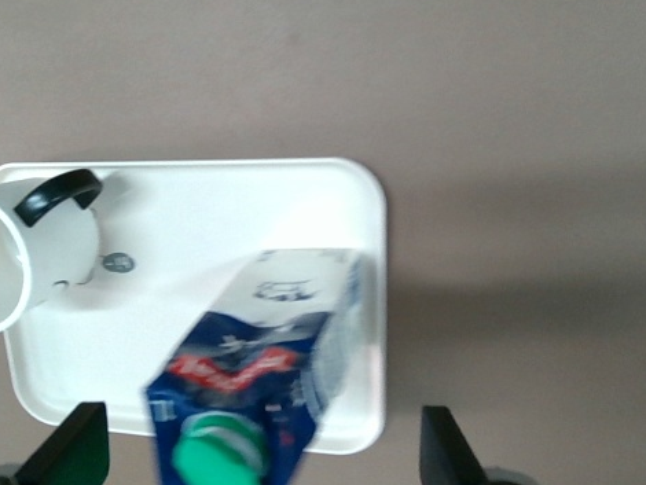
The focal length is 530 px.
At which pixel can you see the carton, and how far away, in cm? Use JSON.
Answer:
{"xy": [252, 403], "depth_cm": 19.8}

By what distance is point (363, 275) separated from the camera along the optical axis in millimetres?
370

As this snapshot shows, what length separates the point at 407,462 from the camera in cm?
40.4

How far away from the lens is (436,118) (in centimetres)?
33.9

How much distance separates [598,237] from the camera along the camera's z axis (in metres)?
0.34

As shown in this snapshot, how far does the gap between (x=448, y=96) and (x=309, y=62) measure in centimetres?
9.2

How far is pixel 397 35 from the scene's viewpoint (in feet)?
1.08

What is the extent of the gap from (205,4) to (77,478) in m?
0.31

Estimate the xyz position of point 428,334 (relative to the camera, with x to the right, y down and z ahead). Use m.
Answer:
(0.073, 0.064, 0.377)

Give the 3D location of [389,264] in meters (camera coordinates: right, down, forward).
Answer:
(0.046, 0.015, 0.369)

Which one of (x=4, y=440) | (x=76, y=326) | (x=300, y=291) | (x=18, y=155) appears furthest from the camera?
(x=4, y=440)

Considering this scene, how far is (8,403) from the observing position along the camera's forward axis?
1.505 ft

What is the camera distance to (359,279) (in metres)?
0.37

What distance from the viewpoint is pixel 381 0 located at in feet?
1.07

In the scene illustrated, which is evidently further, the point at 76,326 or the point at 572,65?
the point at 76,326

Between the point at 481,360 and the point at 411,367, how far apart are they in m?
0.05

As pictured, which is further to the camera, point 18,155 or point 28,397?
point 28,397

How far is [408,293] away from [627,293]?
138mm
